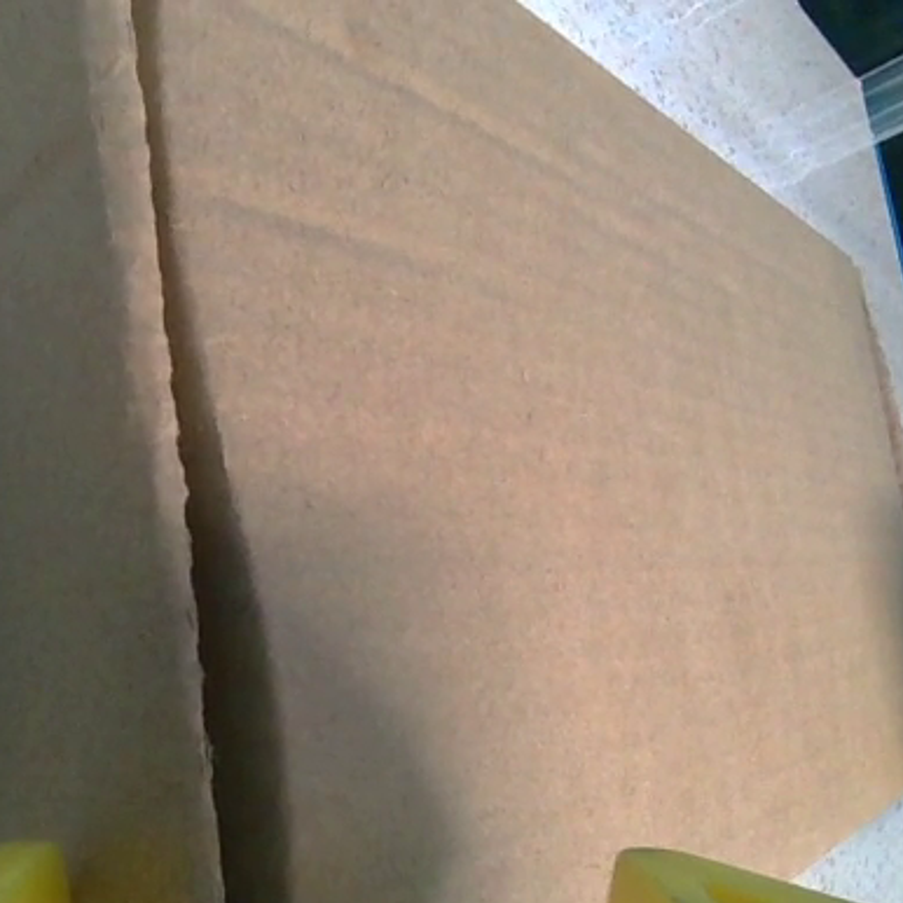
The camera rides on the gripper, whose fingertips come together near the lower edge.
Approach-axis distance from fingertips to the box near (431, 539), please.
0.03 m

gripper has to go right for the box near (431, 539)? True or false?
true

